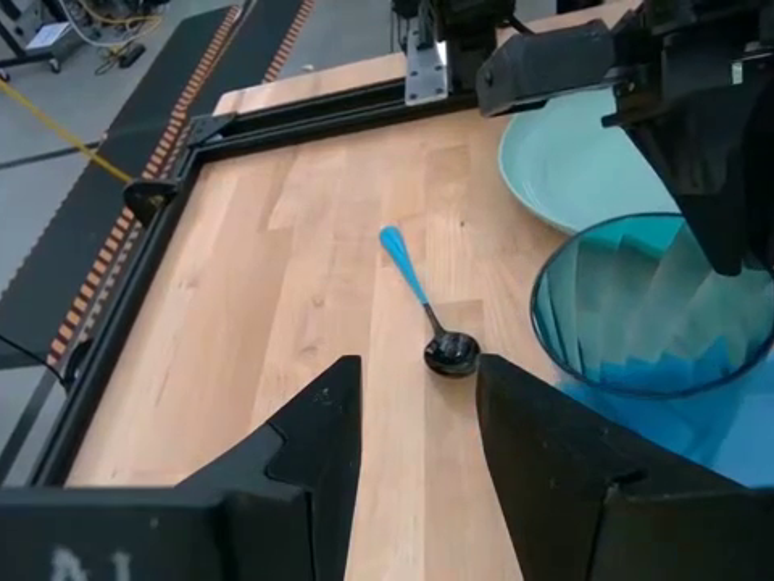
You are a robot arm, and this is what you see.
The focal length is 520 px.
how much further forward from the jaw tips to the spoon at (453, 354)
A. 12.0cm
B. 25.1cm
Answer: B. 25.1cm
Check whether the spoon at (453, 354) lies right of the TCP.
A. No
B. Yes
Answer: B. Yes
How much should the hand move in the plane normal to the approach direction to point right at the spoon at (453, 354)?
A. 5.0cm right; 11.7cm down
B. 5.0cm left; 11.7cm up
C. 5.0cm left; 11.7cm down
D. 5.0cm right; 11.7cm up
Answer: A. 5.0cm right; 11.7cm down
